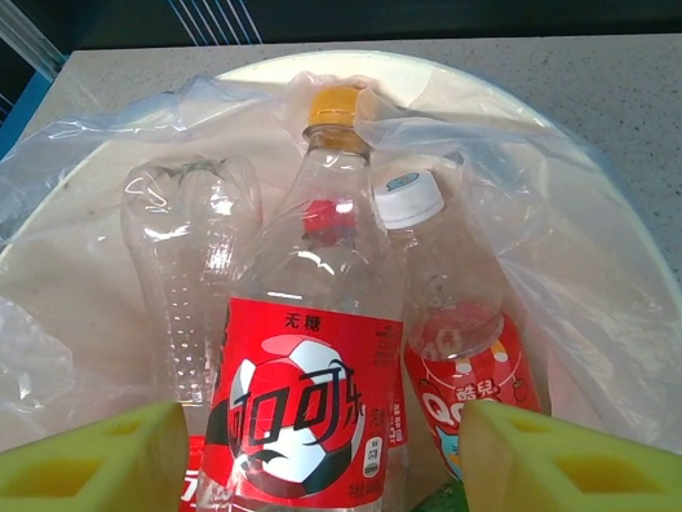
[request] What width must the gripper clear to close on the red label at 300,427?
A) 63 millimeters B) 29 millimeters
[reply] A) 63 millimeters
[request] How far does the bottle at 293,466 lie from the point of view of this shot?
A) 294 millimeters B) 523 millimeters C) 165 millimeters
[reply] C) 165 millimeters
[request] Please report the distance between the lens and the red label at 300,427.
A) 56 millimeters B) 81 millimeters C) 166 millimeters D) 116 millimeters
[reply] C) 166 millimeters
